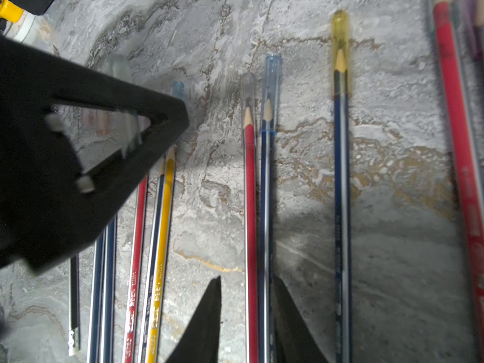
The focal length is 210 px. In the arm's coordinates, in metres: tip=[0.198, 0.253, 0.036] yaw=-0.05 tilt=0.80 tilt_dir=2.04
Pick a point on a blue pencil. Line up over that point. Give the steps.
Blue pencil: pixel (265, 200)
Going straight down, the gripper lands at: (270, 278)
Offset right in the picture ≈ -0.001 m
Offset up in the picture ≈ 0.041 m
Picture right, in the arm's axes = (cos(yaw), sin(yaw)) = (cos(-0.05), sin(-0.05)) = (0.999, -0.050)
Picture up, in the arm's axes = (-sin(yaw), cos(yaw)) = (0.050, 0.999)
Move = offset right × picture right + offset up × picture up = -0.001 × (0.999, -0.050) + 0.041 × (0.050, 0.999) = (0.001, 0.041) m
Target = tip + move = (0.198, 0.253) + (0.001, 0.041) = (0.199, 0.294) m
Distance to move = √(0.001² + 0.041²) = 0.041 m
Lined up before moving (within 0.02 m)? 0.041 ≥ 0.02, so no
